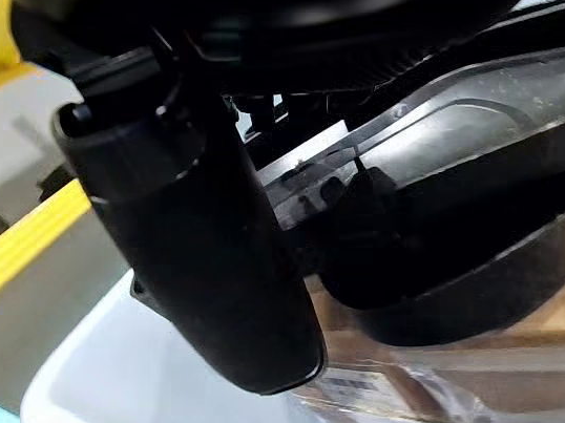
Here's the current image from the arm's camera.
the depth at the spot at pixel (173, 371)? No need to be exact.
Its depth is about 23 cm.

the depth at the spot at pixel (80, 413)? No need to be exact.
Its depth is about 18 cm.

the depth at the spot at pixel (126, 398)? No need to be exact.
Its depth is about 20 cm.

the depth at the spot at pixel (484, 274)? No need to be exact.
Its depth is about 12 cm.

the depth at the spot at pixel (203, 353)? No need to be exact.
Its depth is about 8 cm.

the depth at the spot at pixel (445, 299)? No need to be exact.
Its depth is about 13 cm.

